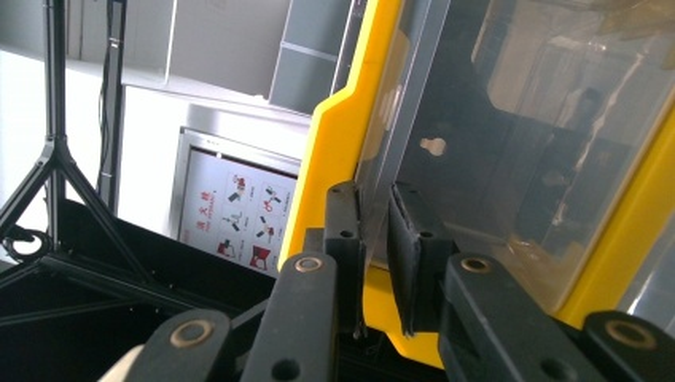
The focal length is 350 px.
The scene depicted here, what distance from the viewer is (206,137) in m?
1.34

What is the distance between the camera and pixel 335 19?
1.59 metres

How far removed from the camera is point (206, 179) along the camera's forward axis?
1373mm

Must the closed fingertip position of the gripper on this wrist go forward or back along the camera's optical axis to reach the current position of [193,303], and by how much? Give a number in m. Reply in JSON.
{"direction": "forward", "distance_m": 1.115}

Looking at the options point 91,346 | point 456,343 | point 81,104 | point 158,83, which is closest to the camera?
point 456,343

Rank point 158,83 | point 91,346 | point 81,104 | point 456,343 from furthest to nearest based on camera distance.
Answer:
point 158,83
point 81,104
point 91,346
point 456,343

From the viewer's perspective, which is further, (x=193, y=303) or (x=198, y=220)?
(x=198, y=220)

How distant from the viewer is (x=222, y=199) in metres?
1.38

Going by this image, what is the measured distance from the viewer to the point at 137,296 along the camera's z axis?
1.23 metres

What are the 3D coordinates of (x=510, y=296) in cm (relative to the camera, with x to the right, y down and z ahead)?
(3.1, 1.9, 6.2)

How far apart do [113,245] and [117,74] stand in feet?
2.13

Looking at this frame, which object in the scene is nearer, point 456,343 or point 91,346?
point 456,343

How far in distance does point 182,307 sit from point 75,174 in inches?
23.20

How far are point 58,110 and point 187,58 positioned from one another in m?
0.88

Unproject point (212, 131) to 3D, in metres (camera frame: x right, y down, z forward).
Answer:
(-0.478, -0.227, 1.326)

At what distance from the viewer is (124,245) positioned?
4.040 ft

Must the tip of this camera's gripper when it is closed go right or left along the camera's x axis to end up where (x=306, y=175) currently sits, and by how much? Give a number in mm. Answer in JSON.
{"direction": "left", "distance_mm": 18}

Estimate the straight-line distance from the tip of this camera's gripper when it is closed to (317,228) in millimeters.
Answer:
29

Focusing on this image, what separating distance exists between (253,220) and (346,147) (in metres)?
1.33

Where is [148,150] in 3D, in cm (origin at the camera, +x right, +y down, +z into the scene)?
(-76.2, -16.2, 139.2)

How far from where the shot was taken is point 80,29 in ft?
4.84

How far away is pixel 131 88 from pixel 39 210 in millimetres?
555

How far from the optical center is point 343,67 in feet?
5.09

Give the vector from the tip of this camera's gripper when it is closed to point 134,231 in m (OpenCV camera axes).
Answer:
(-0.741, 0.143, 1.125)

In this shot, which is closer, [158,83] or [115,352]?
[115,352]

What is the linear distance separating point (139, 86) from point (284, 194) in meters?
0.73

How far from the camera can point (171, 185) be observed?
1.41 meters
